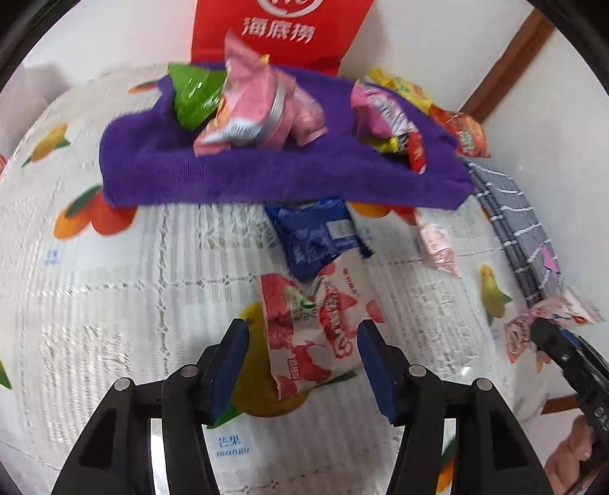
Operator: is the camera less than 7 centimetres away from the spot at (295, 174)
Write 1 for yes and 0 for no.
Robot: 0
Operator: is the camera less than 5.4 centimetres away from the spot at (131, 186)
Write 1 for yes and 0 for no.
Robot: 0
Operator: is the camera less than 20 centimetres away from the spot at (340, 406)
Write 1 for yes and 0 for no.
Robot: 1
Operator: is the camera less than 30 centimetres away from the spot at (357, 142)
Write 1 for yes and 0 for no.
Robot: 1
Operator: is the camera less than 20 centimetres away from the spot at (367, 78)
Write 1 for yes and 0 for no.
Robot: 0
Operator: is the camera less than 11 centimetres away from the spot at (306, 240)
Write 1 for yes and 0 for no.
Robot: 0
